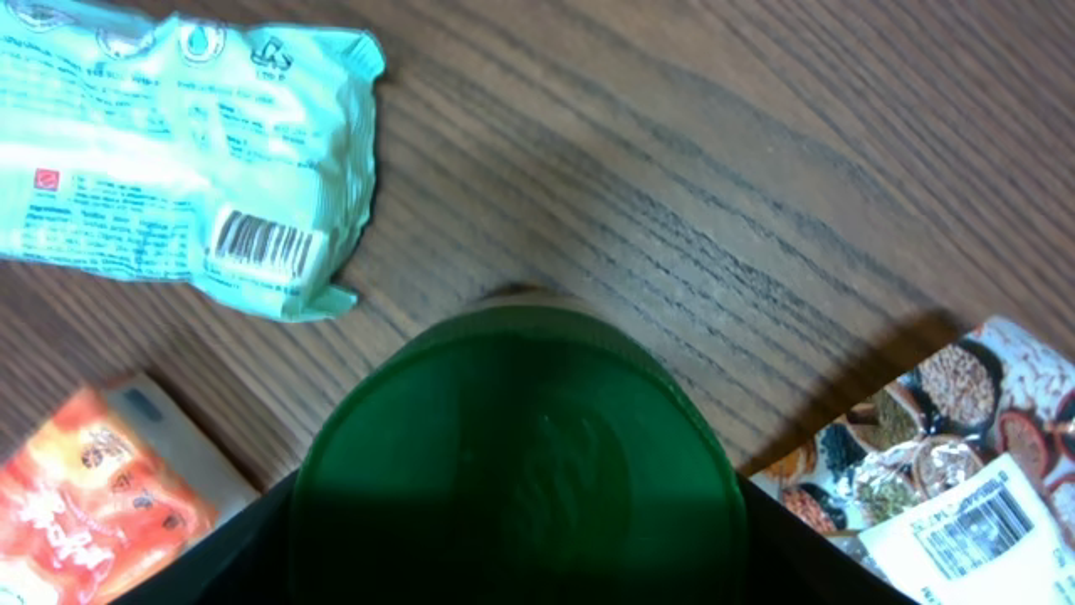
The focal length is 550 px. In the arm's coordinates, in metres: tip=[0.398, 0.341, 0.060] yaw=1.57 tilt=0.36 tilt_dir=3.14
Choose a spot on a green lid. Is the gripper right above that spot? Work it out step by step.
Green lid: pixel (516, 478)
Spot straight below the gripper: (531, 500)
Error right in the image ≈ -0.002 m
Error up in the image ≈ 0.014 m
Image right, in the arm's axes = (cos(yaw), sin(yaw)) = (cos(1.57), sin(1.57)) = (0.001, 1.000)
Image up, in the arm's axes = (-sin(yaw), cos(yaw)) = (-1.000, 0.001)
Move = error right × image right + error up × image up = -0.002 × (0.001, 1.000) + 0.014 × (-1.000, 0.001) = (-0.014, -0.002) m
Goal = tip + move = (0.398, 0.341) + (-0.014, -0.002) = (0.384, 0.339) m
Length of the move = √((-0.014)² + (-0.002)²) = 0.014 m
Lined up (within 0.02 m)? 0.014 < 0.02, so yes
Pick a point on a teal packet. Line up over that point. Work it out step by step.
Teal packet: pixel (188, 123)
Spot straight below the gripper: (531, 500)
Error right in the image ≈ -0.084 m
Error up in the image ≈ 0.075 m
Image right, in the arm's axes = (cos(yaw), sin(yaw)) = (cos(1.57), sin(1.57)) = (0.001, 1.000)
Image up, in the arm's axes = (-sin(yaw), cos(yaw)) = (-1.000, 0.001)
Move = error right × image right + error up × image up = -0.084 × (0.001, 1.000) + 0.075 × (-1.000, 0.001) = (-0.075, -0.084) m
Goal = tip + move = (0.398, 0.341) + (-0.075, -0.084) = (0.323, 0.257) m
Length of the move = √((-0.075)² + (-0.084)²) = 0.113 m
Lined up to begin with (within 0.02 m)? 0.113 ≥ 0.02, so no
